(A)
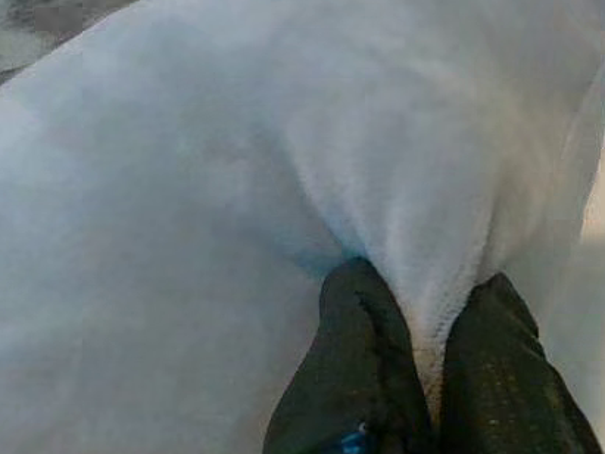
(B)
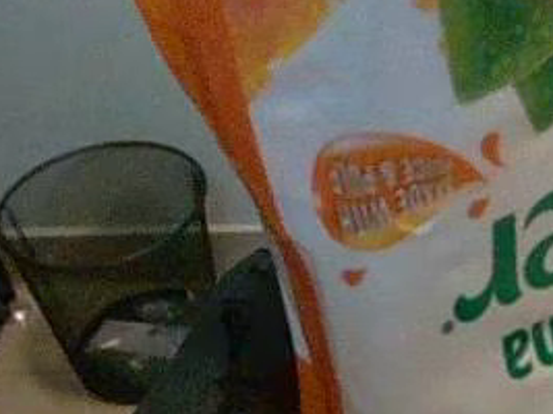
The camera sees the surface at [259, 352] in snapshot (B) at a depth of 71 mm.
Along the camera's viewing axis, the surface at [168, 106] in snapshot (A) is 121 mm out.
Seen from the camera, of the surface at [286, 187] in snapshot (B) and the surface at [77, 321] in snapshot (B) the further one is the surface at [77, 321] in snapshot (B).
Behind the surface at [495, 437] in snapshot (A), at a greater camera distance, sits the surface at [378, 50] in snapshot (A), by 50 mm.
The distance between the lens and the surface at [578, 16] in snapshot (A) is 165 mm.
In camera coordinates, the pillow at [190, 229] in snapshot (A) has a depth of 111 mm.
